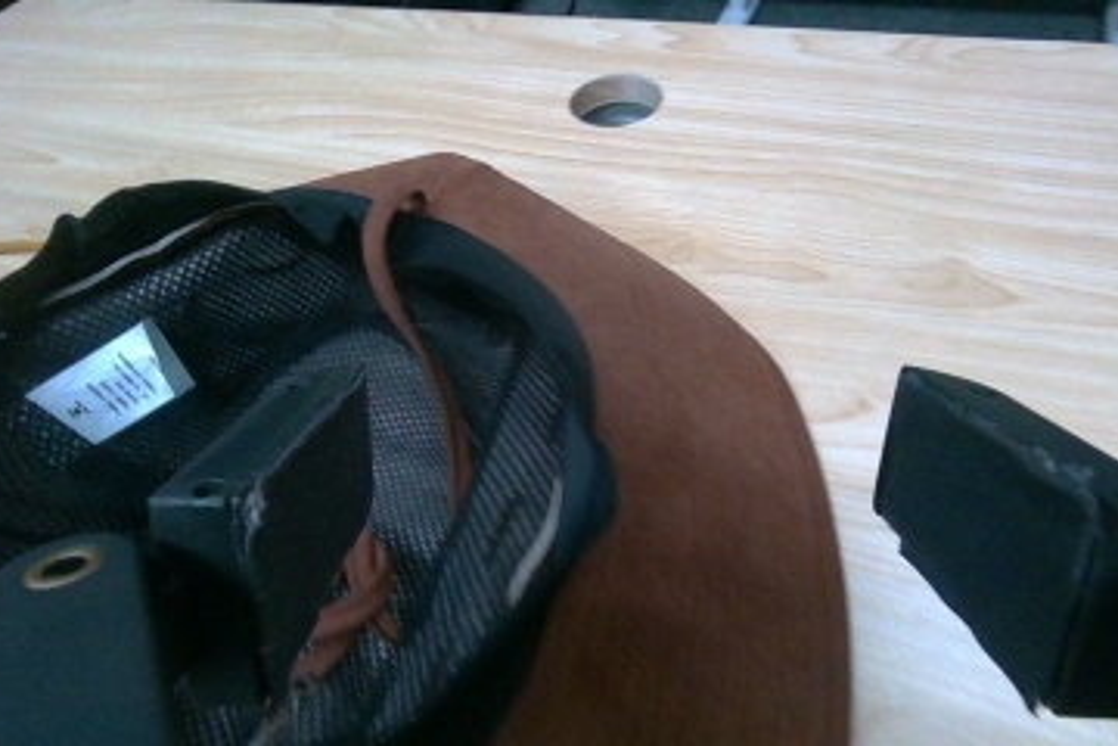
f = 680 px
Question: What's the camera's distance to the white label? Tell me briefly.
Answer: It's about 219 millimeters away.

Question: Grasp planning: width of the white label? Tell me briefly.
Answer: About 26 millimeters.

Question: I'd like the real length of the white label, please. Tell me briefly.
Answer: Looks like 41 millimeters.

